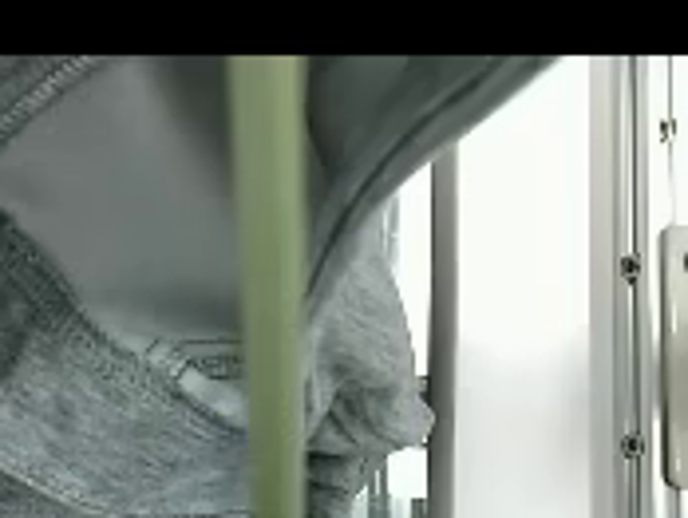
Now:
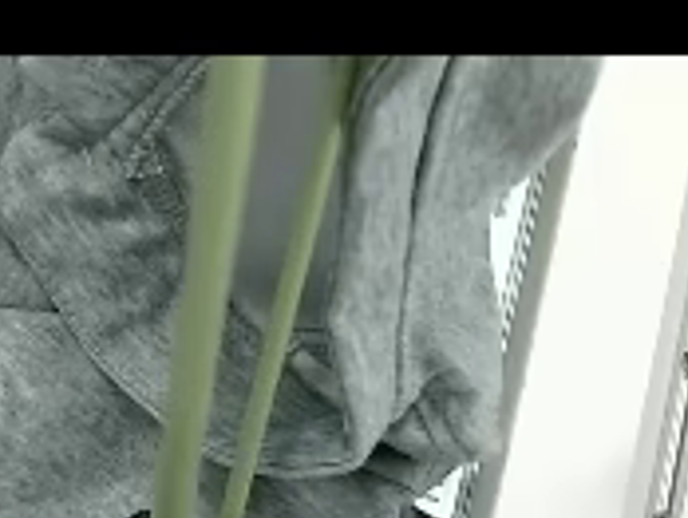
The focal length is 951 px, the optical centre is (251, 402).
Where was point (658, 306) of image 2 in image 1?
[584, 216]
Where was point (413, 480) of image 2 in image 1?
[344, 479]
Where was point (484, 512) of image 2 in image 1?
[440, 481]
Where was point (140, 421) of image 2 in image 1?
[27, 500]
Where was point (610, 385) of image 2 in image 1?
[549, 313]
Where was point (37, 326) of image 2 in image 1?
out of view
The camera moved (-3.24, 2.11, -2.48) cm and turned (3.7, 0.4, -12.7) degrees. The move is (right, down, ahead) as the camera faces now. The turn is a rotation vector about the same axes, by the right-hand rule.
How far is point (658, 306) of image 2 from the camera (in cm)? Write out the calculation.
In image 1: (584, 216)
Lens distortion: small
Without the rotation = (584, 216) rotated by (-3.7, -0.4, 12.7) degrees = (600, 355)
Parallax in x = 600 - 658 = -58 px
Pixels from centre = 600 - 251 = 349 px
Depth = (focal length * move right - pixels from centre * move ahead) / parallax = (951 * (-3.24) - 349 * (-2.48)) / (-58) = (-3081.24 - (-865.52)) / (-58) = -2215.72 / (-58) = 38.2 cm
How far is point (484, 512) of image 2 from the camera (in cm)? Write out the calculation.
In image 1: (440, 481)
Lens distortion: small
Without the rotation = (440, 481) rotated by (-3.7, -0.4, 12.7) degrees = (406, 582)
Parallax in x = 406 - 484 = -78 px
Pixels from centre = 406 - 251 = 155 px
Depth = (focal length * move right - pixels from centre * move ahead) / parallax = (951 * (-3.24) - 155 * (-2.48)) / (-78) = (-3081.24 - (-384.4)) / (-78) = -2696.84 / (-78) = 34.6 cm
